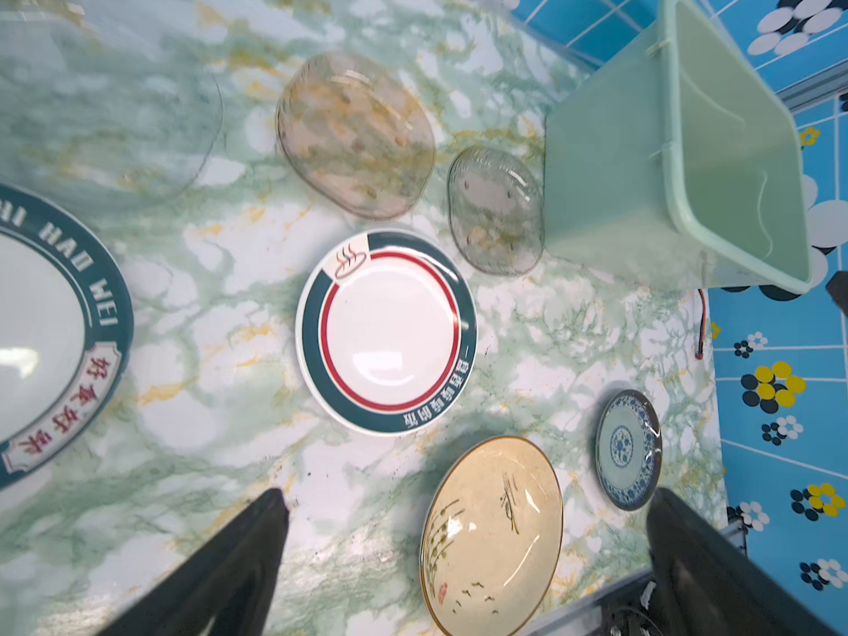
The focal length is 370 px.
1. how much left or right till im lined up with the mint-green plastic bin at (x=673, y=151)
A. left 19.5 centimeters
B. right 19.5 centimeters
B.
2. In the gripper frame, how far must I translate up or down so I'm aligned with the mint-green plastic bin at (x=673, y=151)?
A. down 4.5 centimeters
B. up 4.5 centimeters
B.
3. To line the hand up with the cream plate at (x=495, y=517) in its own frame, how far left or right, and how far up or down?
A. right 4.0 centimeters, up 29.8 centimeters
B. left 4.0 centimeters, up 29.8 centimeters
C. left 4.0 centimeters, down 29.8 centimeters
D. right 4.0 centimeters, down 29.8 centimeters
D.
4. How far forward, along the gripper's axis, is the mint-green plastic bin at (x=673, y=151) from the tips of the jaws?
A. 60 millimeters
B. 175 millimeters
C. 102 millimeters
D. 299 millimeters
D.
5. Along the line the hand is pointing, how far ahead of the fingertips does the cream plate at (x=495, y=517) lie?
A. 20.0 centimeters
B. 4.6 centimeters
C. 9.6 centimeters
A.
